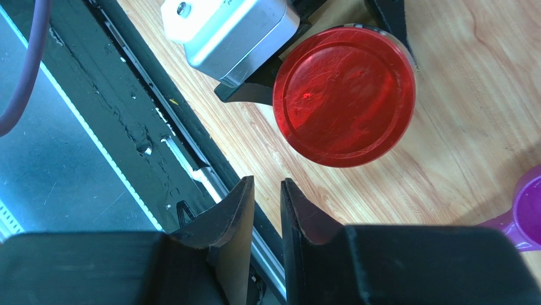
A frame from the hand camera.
Relative to the end effector, the purple scoop falls on the right.
Lining my fingers up with the red lid takes a sideways move of 3.4 centimetres right.
In the pointing direction, the distance still to close between the jaws and the red lid is 1.3 centimetres.
